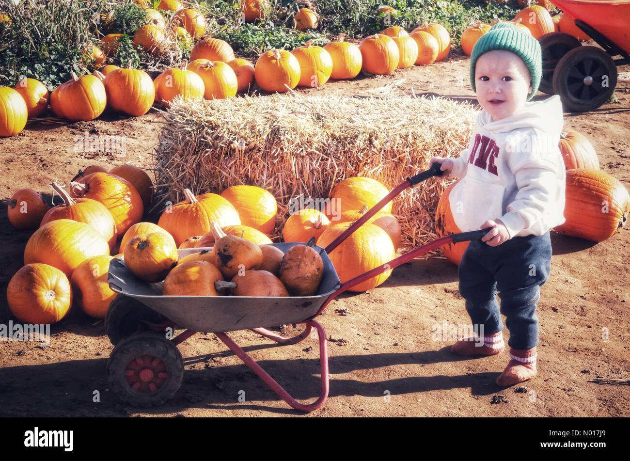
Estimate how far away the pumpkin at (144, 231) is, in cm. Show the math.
Opposite edges: (119, 250), (174, 239)
Physical span ≈ 36.5 cm
Span in pixels = √((174 - 119)² + (250 - 239)²) = 56 px
Focal length ≈ 600 px
Depth = focal length × physical span / span in pixels = 600 × 36.5 / 56 = 391.1 cm
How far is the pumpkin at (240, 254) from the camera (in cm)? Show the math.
Opposite edges: (212, 222), (259, 267)
Physical span ≈ 31.4 cm
Span in pixels = √((259 - 212)² + (267 - 222)²) = 65 px
Depth = focal length × physical span / span in pixels = 600 × 31.4 / 65 = 289.8 cm
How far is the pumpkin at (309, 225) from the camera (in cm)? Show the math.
Opposite edges: (284, 224), (329, 224)
Physical span ≈ 33.4 cm
Span in pixels = 329 - 284 = 45 px
Depth = focal length × physical span / span in pixels = 600 × 33.4 / 45 = 445.3 cm
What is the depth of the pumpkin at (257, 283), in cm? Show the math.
Opposite edges: (233, 292), (288, 292)
Physical span ≈ 25.6 cm
Span in pixels = 288 - 233 = 55 px
Depth = focal length × physical span / span in pixels = 600 × 25.6 / 55 = 279.3 cm
